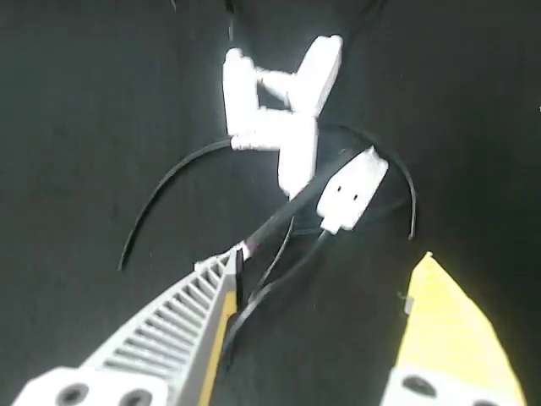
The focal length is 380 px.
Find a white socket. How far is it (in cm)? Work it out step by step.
Location: (352, 190)
Edge pixels: (327, 230), (373, 148)
Size in the image = √((373 - 327)² + (230 - 148)²) = 94 px
Physical size ≈ 6.3 cm
Distance = focal length · physical size / size in the image = 380 · 6.3 / 94 = 25.5 cm
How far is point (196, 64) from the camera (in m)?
0.295
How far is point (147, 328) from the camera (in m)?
0.091
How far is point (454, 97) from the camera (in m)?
0.275
